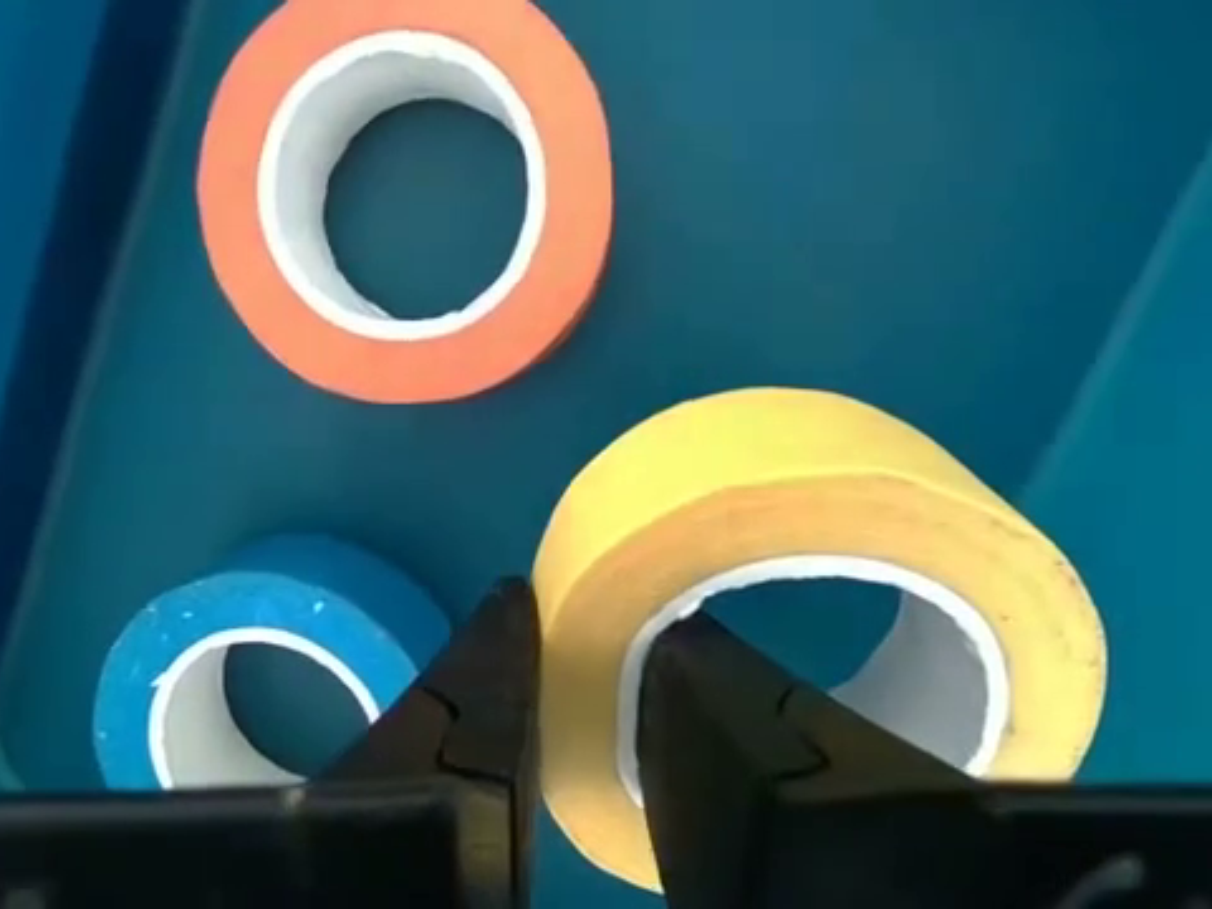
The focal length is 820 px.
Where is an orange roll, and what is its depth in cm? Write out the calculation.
Position in the image: (243, 178)
Endpoints: (198, 202), (612, 202)
Size in pixels = 612 − 198 = 414 px
True size ≈ 5.8 cm
Depth = focal length × true size ÷ size in pixels = 820 × 5.8 ÷ 414 = 11.5 cm
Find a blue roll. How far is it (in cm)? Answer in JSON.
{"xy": [150, 667], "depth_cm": 12.9}
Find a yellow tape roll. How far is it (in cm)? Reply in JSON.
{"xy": [819, 481], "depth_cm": 7.9}
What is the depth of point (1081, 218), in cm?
12.9
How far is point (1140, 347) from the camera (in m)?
0.130
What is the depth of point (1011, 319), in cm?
13.2
